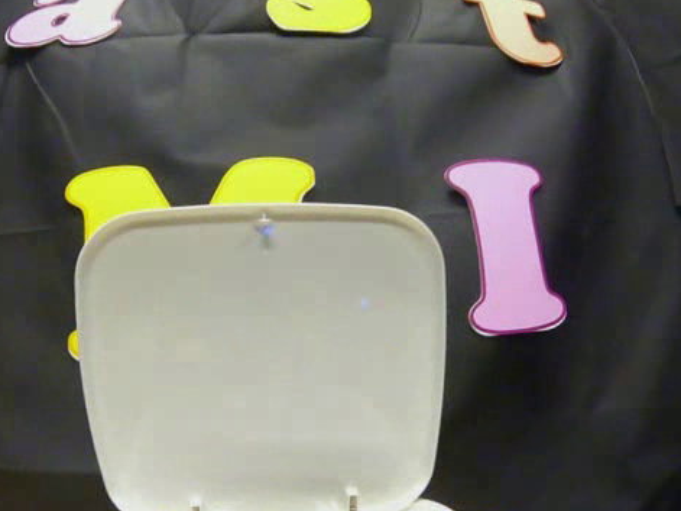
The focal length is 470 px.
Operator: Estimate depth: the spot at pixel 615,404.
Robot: ~57.8 centimetres
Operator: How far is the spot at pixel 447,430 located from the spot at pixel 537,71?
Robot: ~69.0 centimetres
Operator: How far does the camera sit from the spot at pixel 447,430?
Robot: ~61.7 centimetres
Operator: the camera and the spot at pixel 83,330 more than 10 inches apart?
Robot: no
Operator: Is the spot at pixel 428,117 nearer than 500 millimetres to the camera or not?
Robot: no
